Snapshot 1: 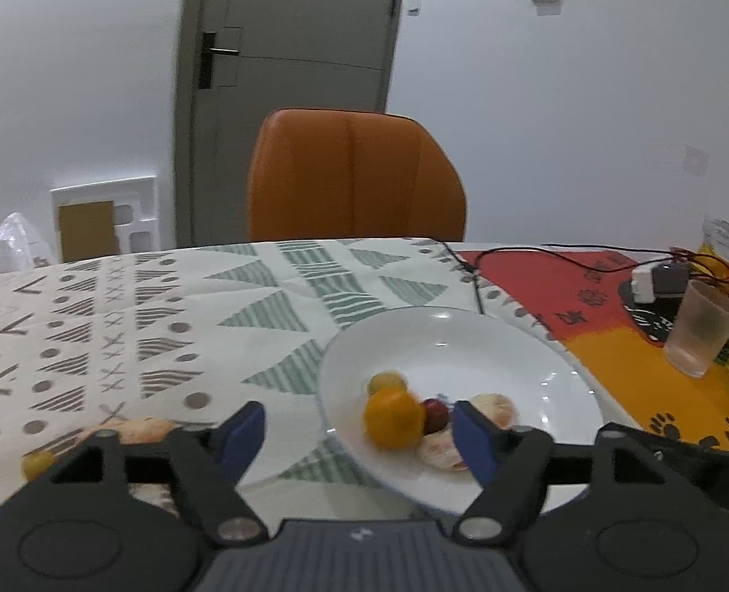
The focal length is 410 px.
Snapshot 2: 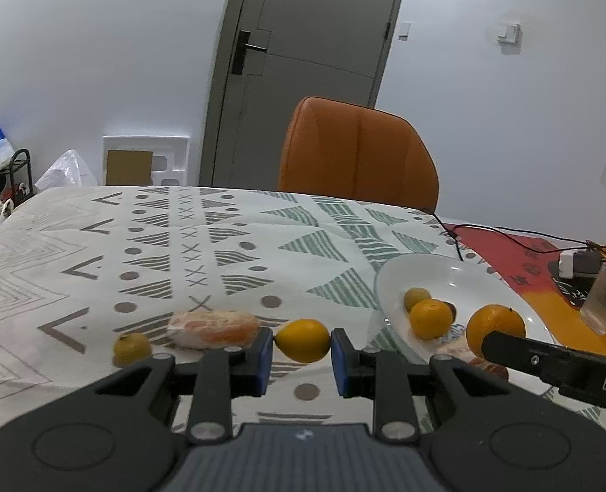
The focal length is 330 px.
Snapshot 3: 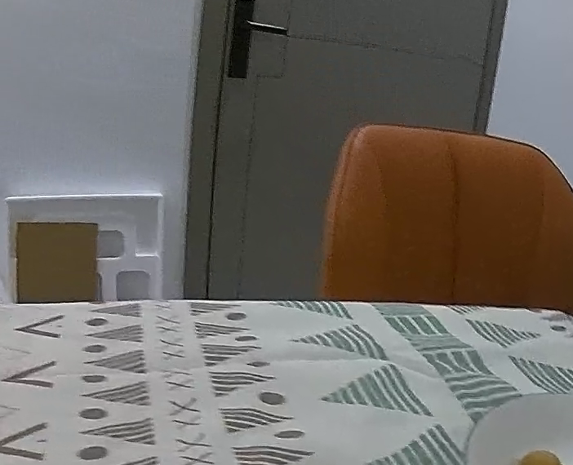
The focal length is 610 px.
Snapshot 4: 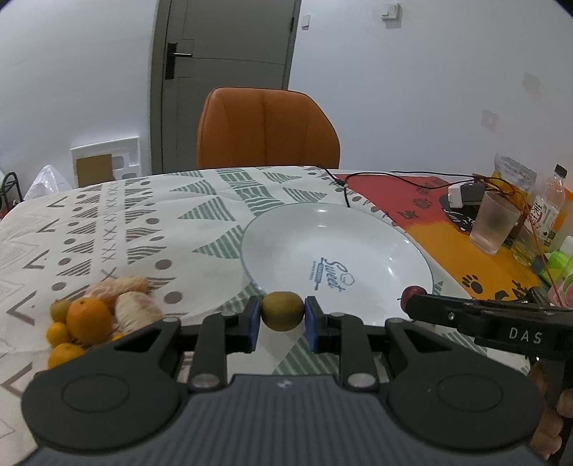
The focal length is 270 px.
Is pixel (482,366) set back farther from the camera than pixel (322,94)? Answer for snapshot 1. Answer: no
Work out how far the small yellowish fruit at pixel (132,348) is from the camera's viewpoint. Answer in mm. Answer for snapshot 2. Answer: about 181 mm
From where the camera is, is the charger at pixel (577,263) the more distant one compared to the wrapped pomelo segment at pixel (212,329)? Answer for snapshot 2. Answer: yes
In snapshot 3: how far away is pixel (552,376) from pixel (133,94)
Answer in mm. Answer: about 1405 mm
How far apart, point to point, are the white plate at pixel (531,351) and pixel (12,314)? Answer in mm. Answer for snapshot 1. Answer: about 495 mm
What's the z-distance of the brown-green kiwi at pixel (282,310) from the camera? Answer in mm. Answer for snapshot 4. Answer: about 132 mm
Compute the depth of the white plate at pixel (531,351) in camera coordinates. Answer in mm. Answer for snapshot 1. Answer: about 320 mm
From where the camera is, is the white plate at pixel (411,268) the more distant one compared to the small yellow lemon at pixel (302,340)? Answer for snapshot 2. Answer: yes
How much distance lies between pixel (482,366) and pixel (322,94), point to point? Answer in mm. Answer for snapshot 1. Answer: about 1515 mm
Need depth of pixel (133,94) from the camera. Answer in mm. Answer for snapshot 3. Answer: about 1614 mm
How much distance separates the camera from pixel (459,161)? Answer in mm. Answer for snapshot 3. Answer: about 887 mm
